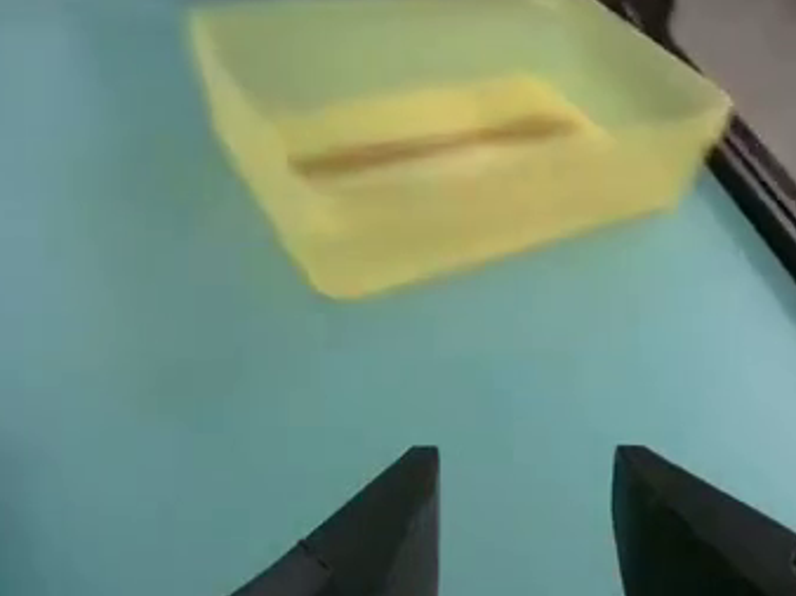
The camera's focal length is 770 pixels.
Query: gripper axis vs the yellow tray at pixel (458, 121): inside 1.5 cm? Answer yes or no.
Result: No.
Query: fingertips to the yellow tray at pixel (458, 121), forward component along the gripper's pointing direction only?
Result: Something like 42 cm.
